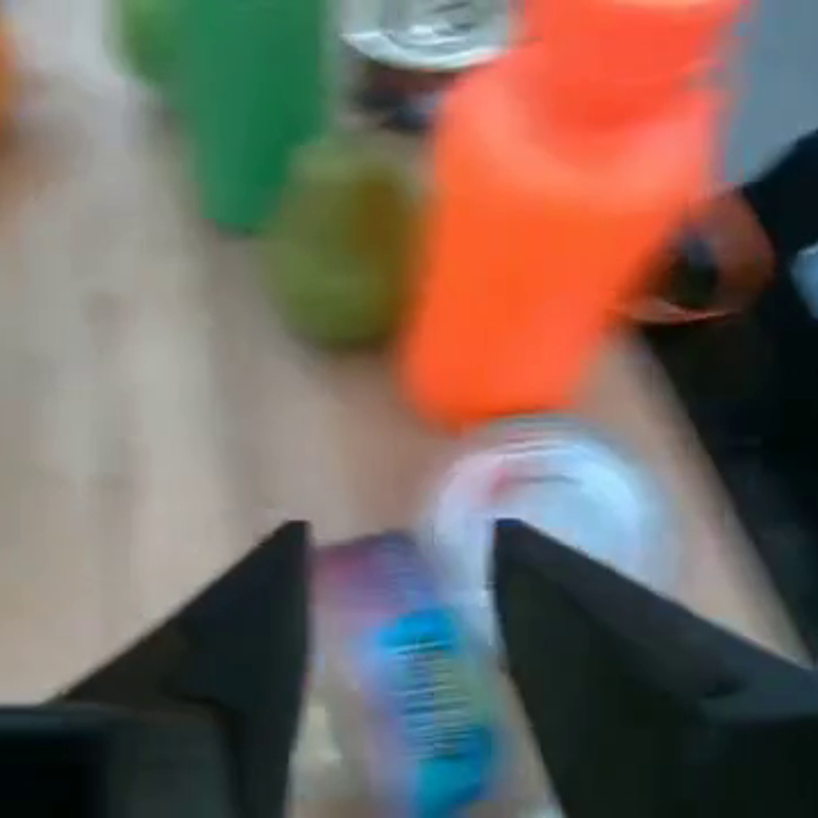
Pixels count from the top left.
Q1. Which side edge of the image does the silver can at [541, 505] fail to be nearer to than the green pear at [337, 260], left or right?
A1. left

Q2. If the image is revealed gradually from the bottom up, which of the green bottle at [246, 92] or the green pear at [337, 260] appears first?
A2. the green pear

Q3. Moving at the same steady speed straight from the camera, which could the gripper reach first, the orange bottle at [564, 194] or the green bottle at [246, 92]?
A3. the orange bottle

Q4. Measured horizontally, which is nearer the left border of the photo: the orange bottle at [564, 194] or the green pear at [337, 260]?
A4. the green pear

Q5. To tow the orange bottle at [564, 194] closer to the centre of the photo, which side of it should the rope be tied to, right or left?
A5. left

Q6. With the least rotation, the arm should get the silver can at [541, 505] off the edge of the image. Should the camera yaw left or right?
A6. left

